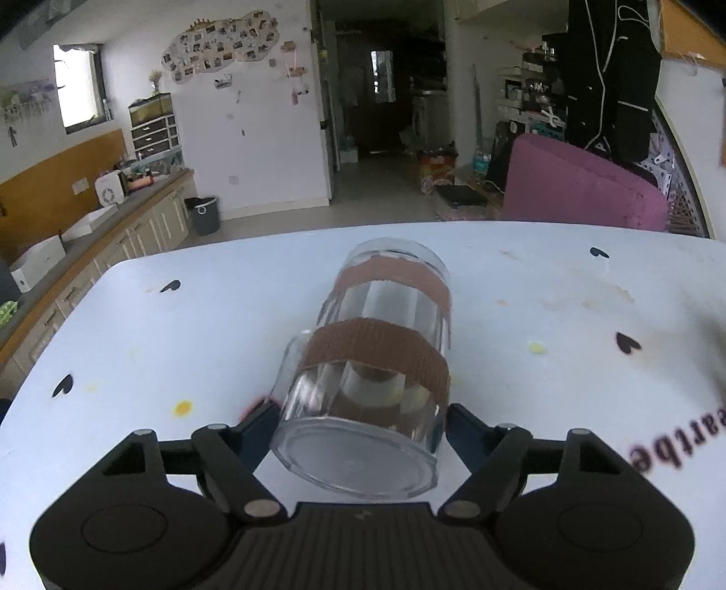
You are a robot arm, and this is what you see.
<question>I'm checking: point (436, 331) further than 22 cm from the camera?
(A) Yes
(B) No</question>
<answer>B</answer>
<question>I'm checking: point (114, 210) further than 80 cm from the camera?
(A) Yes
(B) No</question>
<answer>A</answer>
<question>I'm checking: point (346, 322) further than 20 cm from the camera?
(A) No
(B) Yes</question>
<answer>A</answer>
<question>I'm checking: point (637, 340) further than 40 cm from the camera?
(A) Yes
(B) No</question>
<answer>B</answer>
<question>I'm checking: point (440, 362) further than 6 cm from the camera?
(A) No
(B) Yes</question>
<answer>B</answer>
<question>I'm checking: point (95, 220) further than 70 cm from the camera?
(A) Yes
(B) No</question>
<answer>A</answer>
